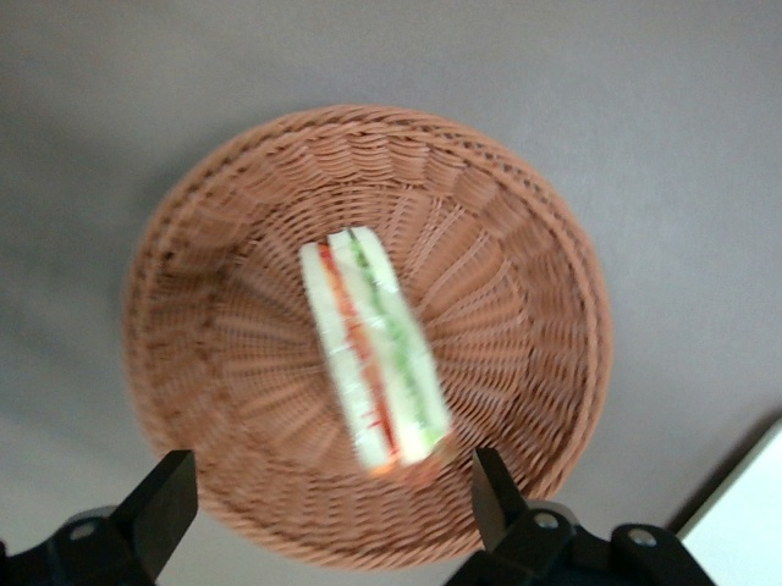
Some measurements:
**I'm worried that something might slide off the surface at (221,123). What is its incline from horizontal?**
About 0°.

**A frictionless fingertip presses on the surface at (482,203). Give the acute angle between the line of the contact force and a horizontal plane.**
About 30°.

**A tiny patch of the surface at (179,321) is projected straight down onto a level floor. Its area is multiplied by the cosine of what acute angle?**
About 59°.

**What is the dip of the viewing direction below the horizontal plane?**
About 76°.

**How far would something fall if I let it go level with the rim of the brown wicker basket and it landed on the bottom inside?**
About 42 millimeters.

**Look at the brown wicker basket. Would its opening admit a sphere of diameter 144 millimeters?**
Yes.

